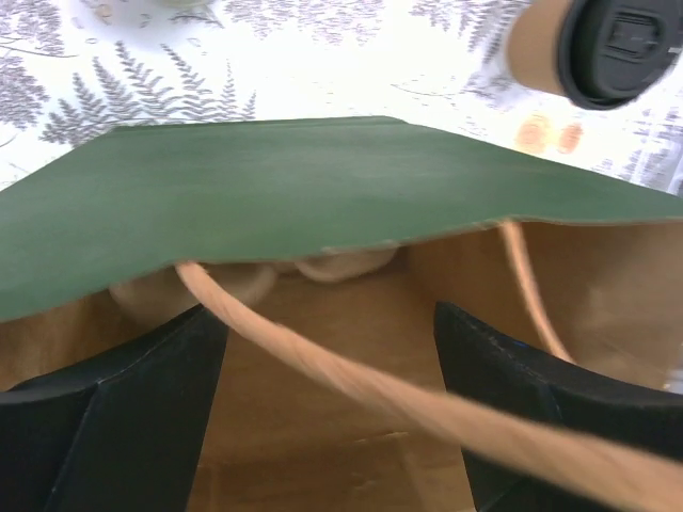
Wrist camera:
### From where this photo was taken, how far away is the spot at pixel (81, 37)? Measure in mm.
approx. 278 millimeters

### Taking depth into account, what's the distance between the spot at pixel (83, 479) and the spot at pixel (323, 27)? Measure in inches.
approx. 12.7 inches

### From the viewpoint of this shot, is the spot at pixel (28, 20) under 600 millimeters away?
yes

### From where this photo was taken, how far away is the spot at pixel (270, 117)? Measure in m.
approx. 0.328 meters

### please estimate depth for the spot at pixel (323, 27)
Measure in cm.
approx. 31.0 centimeters

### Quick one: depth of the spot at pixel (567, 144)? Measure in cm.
approx. 39.9 centimeters

